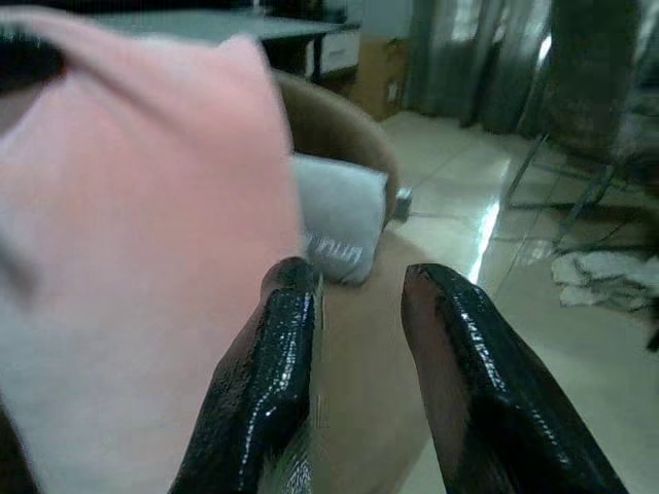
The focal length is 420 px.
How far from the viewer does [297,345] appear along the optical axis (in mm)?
66

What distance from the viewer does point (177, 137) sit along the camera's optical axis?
0.859 feet

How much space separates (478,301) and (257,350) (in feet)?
0.13

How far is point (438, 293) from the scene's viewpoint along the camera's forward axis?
7.9 cm

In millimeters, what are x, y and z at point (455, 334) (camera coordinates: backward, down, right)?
(-69, 15, 21)

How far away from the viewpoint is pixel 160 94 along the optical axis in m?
0.26

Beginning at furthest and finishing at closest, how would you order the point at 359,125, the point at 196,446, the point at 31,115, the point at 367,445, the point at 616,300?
the point at 616,300
the point at 359,125
the point at 367,445
the point at 31,115
the point at 196,446

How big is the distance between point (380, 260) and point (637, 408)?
0.71 m

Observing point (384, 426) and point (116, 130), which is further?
point (384, 426)

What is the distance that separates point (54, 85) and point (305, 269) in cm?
21.8

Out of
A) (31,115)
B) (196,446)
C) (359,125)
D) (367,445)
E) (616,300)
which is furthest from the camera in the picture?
(616,300)

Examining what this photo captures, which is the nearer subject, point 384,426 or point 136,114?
point 136,114

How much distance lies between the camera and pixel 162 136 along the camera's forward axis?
25.7cm

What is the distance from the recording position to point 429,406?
0.08 metres

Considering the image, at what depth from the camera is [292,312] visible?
72mm

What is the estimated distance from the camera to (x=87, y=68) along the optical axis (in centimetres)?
23.7

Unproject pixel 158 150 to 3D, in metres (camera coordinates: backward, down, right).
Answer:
(-0.256, -0.056, -0.104)

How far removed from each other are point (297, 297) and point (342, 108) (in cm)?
84.1

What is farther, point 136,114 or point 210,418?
point 136,114

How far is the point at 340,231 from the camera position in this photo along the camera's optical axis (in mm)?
682

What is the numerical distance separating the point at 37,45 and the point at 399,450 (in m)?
0.53

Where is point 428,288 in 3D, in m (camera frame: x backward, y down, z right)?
(-0.083, 0.009, 0.020)
